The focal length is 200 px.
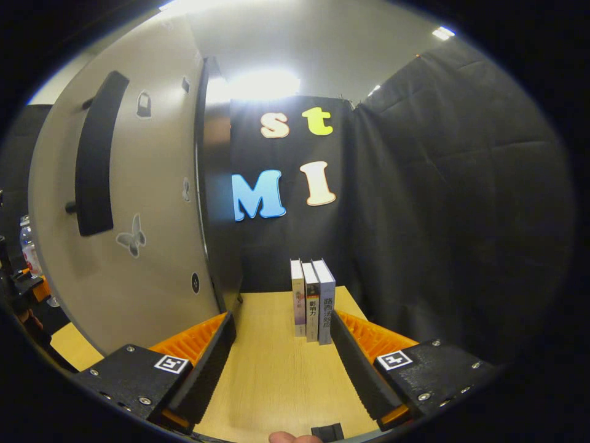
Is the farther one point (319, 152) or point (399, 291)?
point (319, 152)

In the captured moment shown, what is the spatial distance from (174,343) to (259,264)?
0.935 m

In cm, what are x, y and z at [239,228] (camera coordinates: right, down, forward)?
(-29.0, 4.2, 100.7)

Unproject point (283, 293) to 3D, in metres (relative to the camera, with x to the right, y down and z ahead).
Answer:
(-0.045, 0.332, 0.754)

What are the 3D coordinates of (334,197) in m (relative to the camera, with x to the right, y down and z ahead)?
(0.211, -0.148, 1.035)

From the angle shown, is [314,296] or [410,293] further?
[410,293]

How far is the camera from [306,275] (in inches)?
18.10

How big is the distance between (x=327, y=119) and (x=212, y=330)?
1379 mm

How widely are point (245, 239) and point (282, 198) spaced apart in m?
0.313

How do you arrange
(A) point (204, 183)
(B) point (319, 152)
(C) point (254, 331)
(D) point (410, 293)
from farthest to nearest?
1. (B) point (319, 152)
2. (D) point (410, 293)
3. (C) point (254, 331)
4. (A) point (204, 183)

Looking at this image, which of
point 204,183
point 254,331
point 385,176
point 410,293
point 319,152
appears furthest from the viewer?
point 319,152

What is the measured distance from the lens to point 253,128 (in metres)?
1.128

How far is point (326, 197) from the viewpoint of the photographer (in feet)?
3.400

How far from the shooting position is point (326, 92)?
4.011 ft

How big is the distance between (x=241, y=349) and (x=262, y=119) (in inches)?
54.78

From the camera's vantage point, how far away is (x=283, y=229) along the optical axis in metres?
1.015

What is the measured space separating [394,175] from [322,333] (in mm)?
790

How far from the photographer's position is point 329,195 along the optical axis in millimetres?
1037

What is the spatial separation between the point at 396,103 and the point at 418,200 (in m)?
0.616

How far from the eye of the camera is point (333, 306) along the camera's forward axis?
15.97 inches

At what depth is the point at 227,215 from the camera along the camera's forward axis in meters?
0.581

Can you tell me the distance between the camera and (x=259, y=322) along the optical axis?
0.562m
